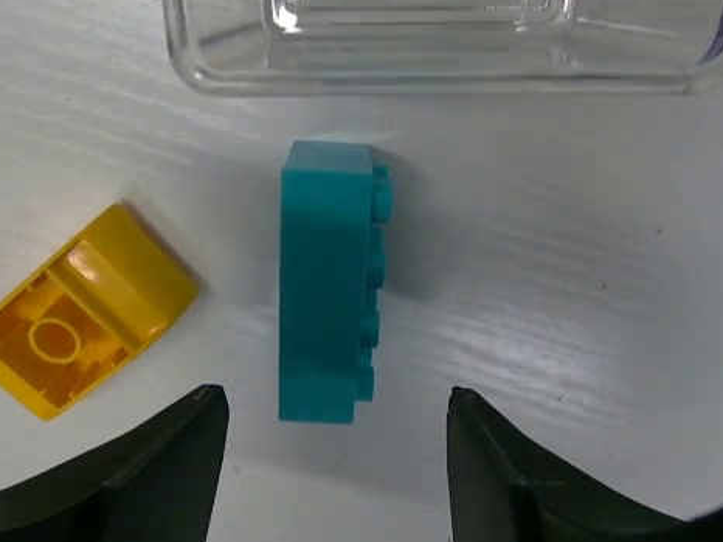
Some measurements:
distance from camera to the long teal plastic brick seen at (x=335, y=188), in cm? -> 12.6
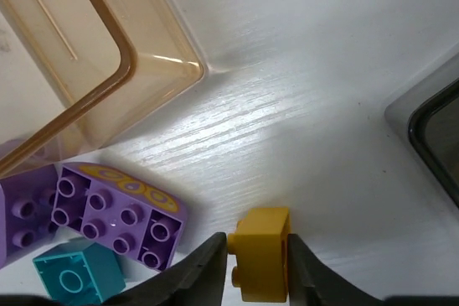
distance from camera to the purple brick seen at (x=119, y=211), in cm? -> 14.6
